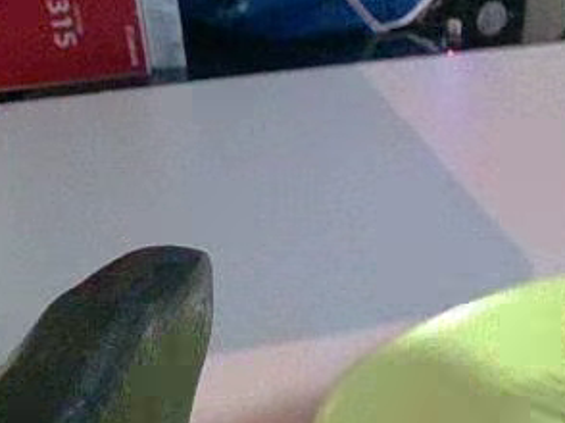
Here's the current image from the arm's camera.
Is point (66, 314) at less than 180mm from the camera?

yes

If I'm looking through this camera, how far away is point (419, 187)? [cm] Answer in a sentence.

Point (419, 187) is at a depth of 45.7cm.

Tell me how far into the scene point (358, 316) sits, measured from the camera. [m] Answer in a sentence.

Looking through the camera, point (358, 316) is about 0.339m away.

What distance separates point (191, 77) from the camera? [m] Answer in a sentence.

The depth of point (191, 77) is 0.746m.

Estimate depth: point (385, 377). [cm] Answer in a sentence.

Measured from the camera, point (385, 377) is 27.6cm away.

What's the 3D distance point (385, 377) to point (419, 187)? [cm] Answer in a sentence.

The actual distance between point (385, 377) and point (419, 187) is close to 20.1cm.

